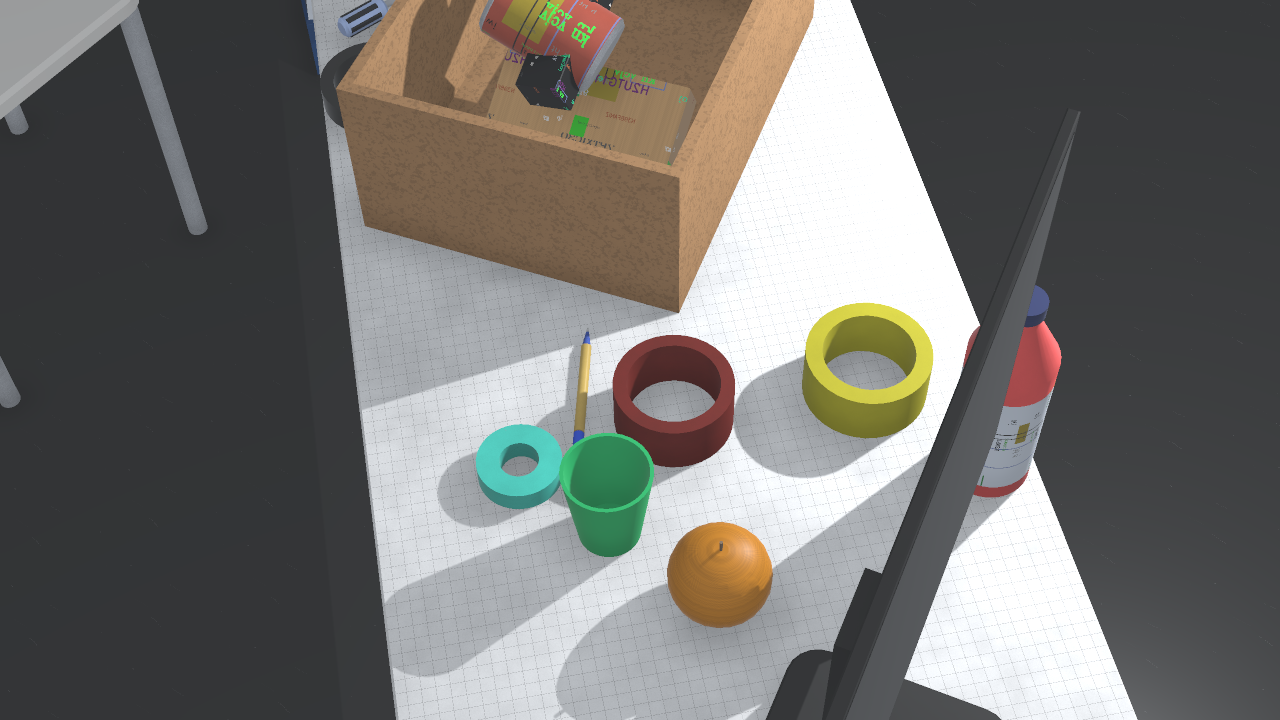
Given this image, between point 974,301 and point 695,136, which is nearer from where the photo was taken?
point 695,136

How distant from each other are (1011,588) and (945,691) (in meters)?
0.105

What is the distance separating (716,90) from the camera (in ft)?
4.661

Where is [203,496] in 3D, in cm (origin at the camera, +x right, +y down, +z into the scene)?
(-58.0, 18.2, 230.7)

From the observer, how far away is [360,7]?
1710mm

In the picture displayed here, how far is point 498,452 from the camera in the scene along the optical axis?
1390 millimetres

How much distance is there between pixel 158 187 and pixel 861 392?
1.584 m

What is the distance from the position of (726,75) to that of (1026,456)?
0.394m

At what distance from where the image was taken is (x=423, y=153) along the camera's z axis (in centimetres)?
145.3

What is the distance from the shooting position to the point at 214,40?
2.844m

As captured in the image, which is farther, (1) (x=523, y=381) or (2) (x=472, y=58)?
(2) (x=472, y=58)

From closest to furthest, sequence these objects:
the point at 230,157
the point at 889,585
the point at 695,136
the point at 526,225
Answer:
the point at 889,585 < the point at 695,136 < the point at 526,225 < the point at 230,157

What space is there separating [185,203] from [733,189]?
47.84 inches

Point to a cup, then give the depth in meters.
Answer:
(607, 485), 1.361 meters

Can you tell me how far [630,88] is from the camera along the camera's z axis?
5.114 feet

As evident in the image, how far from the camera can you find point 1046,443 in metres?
2.340

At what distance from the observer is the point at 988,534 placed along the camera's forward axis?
1359 mm

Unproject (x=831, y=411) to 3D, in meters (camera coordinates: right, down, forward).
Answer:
(0.155, 0.042, 1.405)
